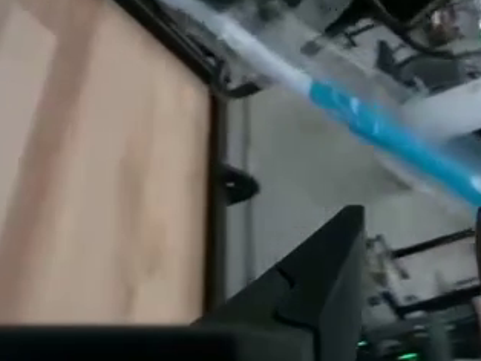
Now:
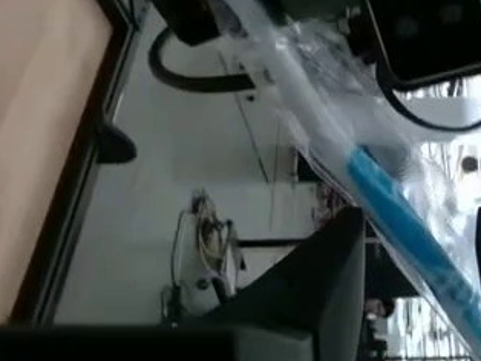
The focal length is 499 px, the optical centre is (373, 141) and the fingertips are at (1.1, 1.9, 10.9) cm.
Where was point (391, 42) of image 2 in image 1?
out of view
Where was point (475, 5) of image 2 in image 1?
out of view
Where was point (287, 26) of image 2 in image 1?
[227, 9]
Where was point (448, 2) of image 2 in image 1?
out of view
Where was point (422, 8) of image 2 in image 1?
out of view
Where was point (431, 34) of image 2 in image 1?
out of view
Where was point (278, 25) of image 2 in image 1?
[219, 11]
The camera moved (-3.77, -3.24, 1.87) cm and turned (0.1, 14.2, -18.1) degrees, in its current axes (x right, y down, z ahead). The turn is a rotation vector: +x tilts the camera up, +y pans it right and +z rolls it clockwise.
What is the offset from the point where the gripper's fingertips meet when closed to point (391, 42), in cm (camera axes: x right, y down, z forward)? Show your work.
In image 1: out of view, so can't triangulate
Depth ≈ 19.7 cm
Right of the camera = (x - centre x) · depth / focal length = (391 - 373) · 19.7 / 499 = 0.7 cm
Down from the camera = (y - centre y) · depth / focal length = (42 - 141) · 19.7 / 499 = -3.9 cm
From the fingertips = (right, down, depth) - fingertips = (0.7, -3.9, 19.7) - (1.1, 1.9, 10.9) = (-0.4, -5.8, 8.8) cm
If I closed now, would that point be between the fingertips? no
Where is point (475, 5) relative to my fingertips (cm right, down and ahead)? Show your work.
In image 1: out of view, so can't triangulate
Depth ≈ 18.6 cm
Right of the camera = (x - centre x) · depth / focal length = (475 - 373) · 18.6 / 499 = 3.8 cm
Down from the camera = (y - centre y) · depth / focal length = (5 - 141) · 18.6 / 499 = -5.1 cm
From the fingertips = (right, down, depth) - fingertips = (3.8, -5.1, 18.6) - (1.1, 1.9, 10.9) = (2.7, -7.0, 7.7) cm
If I closed now, would that point be between the fingertips? no
